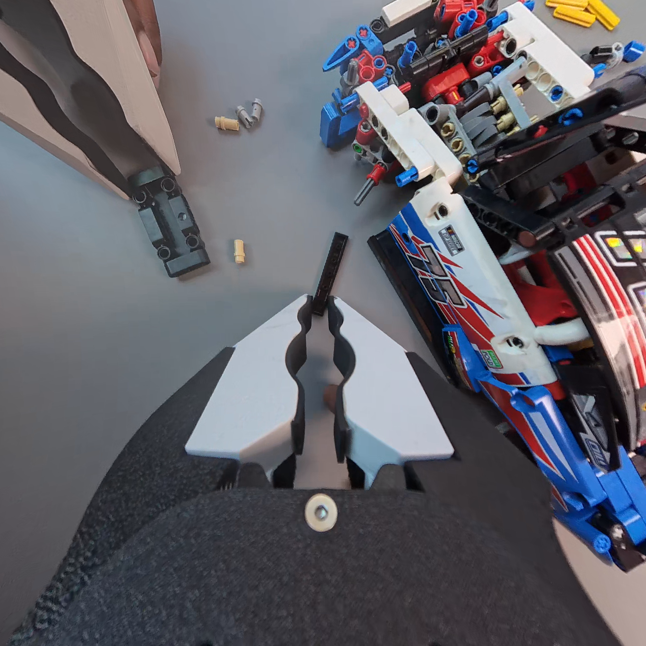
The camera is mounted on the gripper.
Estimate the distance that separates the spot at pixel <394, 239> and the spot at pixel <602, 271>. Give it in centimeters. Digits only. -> 9
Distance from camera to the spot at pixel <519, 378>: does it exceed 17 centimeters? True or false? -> false
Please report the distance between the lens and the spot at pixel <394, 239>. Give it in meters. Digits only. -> 0.15
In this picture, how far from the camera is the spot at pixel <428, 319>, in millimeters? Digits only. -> 151
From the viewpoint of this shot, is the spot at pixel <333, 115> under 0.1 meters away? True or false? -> false
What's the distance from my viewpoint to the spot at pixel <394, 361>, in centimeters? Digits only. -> 9
